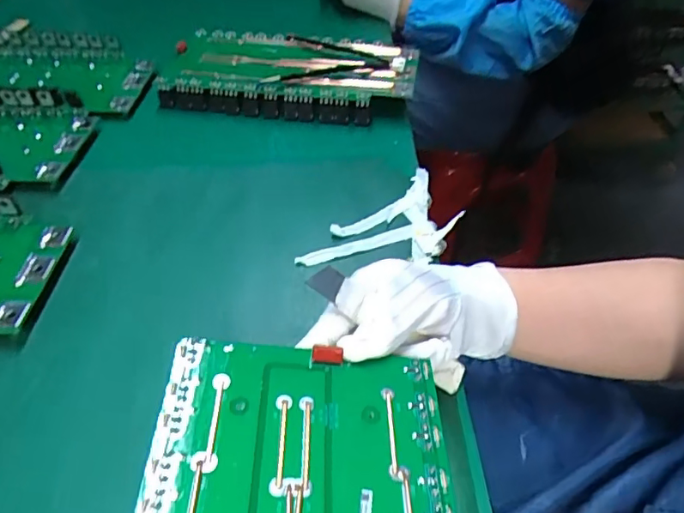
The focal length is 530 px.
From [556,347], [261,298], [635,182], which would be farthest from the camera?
[635,182]

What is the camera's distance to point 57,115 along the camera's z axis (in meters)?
0.578

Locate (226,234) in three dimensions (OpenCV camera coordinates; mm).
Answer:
(-103, -19, 473)

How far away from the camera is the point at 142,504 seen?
0.731 ft

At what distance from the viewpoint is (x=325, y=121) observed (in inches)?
23.10

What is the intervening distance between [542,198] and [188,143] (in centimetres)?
106.2

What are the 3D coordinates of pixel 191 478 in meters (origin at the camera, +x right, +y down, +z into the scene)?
(-0.066, 0.098, 0.235)

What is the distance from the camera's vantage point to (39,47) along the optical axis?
25.71 inches

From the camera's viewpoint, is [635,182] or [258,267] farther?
[635,182]

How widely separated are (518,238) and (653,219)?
2.150 ft

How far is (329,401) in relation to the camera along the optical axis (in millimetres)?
273

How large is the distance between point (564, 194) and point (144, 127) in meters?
1.347

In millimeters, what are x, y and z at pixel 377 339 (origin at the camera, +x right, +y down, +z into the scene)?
(20, 46, 296)

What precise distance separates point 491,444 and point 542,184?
104.9cm

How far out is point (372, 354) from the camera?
0.958ft

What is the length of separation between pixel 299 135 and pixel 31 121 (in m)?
0.290

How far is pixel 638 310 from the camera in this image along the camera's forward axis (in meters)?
0.372

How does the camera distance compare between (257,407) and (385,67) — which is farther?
(385,67)

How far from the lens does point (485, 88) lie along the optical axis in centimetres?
82.4

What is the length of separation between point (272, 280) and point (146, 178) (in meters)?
0.178

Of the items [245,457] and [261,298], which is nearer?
[245,457]

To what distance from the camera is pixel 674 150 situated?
162.6cm

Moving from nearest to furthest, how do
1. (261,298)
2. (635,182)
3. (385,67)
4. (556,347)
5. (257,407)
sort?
(257,407) → (556,347) → (261,298) → (385,67) → (635,182)
